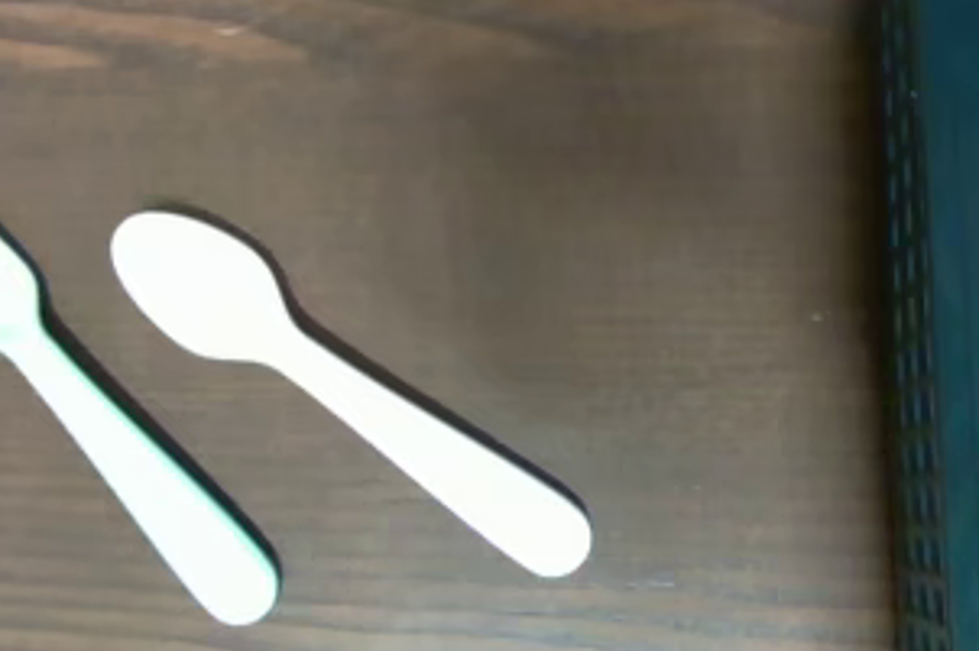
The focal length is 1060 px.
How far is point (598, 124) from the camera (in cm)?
31.2
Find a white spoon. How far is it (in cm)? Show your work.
Position in the image: (192, 270)
Edge pixels: (117, 231), (589, 545)
Span in pixels = sqrt((589 - 117)^2 + (545 - 231)^2) = 567 px
True span: about 16.5 cm
Distance = focal length * true span / span in pixels = 1060 * 16.5 / 567 = 30.8 cm
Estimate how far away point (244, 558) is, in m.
0.299
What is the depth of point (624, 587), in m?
0.302
